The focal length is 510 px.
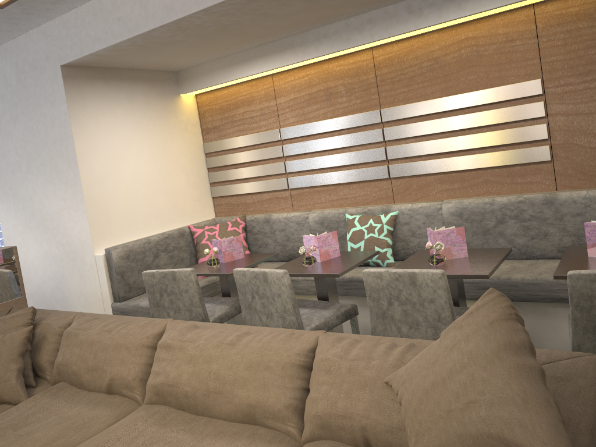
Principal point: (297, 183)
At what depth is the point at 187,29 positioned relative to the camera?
321 cm

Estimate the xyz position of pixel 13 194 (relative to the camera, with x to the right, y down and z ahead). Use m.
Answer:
(-2.33, 0.10, 4.21)

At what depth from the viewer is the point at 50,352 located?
2564 millimetres

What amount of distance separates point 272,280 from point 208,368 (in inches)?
27.8

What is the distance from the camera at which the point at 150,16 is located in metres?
3.07

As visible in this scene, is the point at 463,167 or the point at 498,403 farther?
the point at 463,167

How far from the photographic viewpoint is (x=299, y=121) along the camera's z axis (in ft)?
13.5

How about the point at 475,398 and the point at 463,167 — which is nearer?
the point at 475,398

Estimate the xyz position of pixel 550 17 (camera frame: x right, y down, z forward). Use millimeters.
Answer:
(1495, -979, 3048)

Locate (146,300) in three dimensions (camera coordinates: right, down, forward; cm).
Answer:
(-106, 82, 359)

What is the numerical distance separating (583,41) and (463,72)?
70 centimetres

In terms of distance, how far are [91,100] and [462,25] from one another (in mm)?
2664

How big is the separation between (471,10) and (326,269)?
5.84 ft

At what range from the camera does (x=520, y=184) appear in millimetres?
3266

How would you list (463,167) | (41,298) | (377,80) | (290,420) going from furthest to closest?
(41,298) > (377,80) > (463,167) > (290,420)

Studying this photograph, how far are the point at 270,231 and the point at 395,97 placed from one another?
1.47 meters

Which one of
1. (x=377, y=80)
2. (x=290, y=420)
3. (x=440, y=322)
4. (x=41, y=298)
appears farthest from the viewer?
(x=41, y=298)

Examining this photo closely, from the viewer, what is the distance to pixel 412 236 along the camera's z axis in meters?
3.52

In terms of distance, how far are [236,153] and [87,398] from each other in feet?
8.47

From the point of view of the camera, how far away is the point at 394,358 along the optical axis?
1572mm

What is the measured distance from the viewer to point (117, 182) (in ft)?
12.9

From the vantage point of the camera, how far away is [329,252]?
3.10 meters
